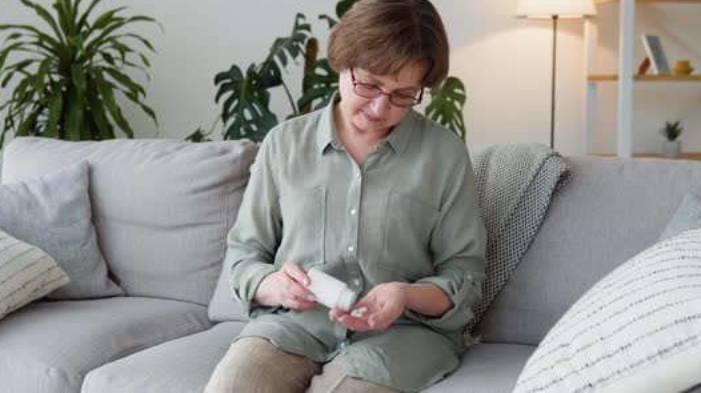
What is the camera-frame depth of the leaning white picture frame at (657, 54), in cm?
426.6
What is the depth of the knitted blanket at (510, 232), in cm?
204.9
